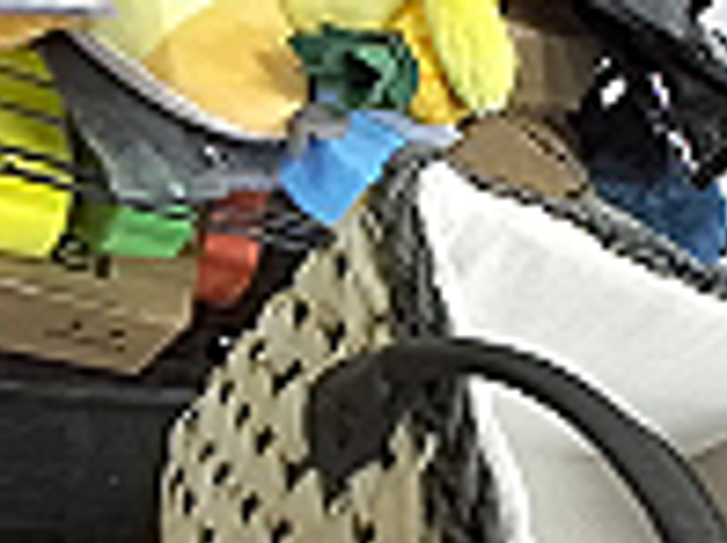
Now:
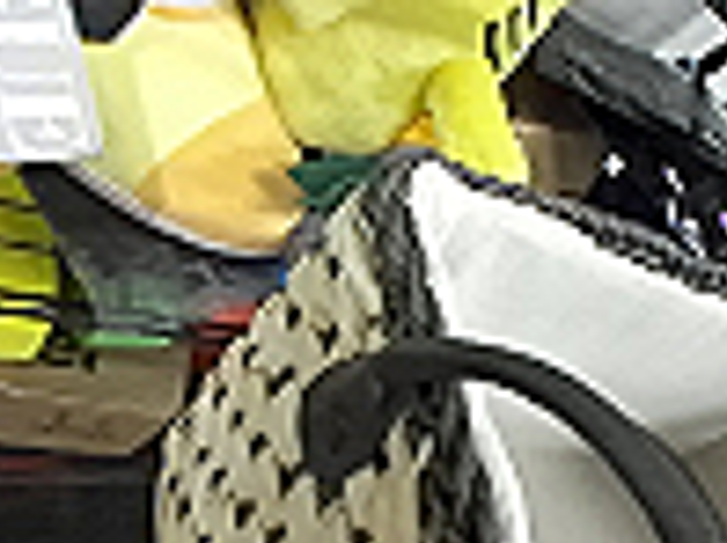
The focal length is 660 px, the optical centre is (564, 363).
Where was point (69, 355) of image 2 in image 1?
[83, 260]
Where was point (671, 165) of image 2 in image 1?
[657, 69]
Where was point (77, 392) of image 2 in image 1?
[91, 296]
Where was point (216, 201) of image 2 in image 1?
[222, 76]
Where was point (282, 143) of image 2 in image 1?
[280, 26]
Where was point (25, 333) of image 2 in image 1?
[42, 225]
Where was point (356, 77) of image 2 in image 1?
out of view
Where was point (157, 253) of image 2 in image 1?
[167, 131]
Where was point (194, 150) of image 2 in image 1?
[201, 23]
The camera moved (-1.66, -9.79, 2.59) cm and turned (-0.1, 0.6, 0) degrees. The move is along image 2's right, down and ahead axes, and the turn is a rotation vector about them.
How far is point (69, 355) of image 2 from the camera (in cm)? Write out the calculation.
In image 1: (83, 260)
Lens distortion: small
With the camera's turn undone = (83, 260) rotated by (0.1, -0.6, 0) degrees = (72, 258)
Shift in y = 258 − 355 = -97 px
Pixels from centre = 258 − 363 = -105 px
Depth = (focal length × move down − pixels from centre × move ahead) / shift = (660 × (-9.79) − (-105) × 2.59) / (-97) = (-6461.4 − (-271.95)) / (-97) = -6189.45 / (-97) = 63.8 cm
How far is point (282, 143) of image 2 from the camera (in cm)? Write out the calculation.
In image 1: (280, 26)
Lens distortion: small
With the camera's turn undone = (280, 26) rotated by (0.1, -0.6, 0) degrees = (272, 23)
Shift in y = 23 − 143 = -120 px
Pixels from centre = 23 − 363 = -340 px
Depth = (focal length × move down − pixels from centre × move ahead) / shift = (660 × (-9.79) − (-340) × 2.59) / (-120) = (-6461.4 − (-880.6)) / (-120) = -5580.8 / (-120) = 46.5 cm
